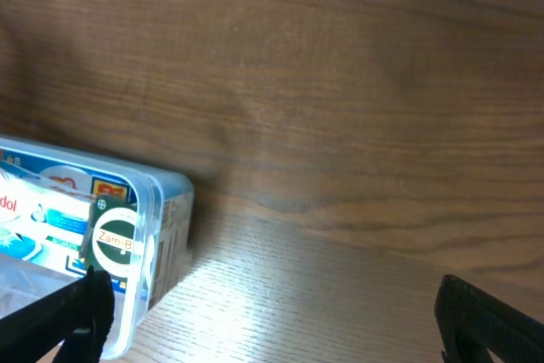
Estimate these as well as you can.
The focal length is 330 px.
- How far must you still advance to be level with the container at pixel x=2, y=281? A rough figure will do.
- 18 centimeters
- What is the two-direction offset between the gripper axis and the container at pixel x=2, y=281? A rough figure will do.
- 28 centimeters left / 16 centimeters down
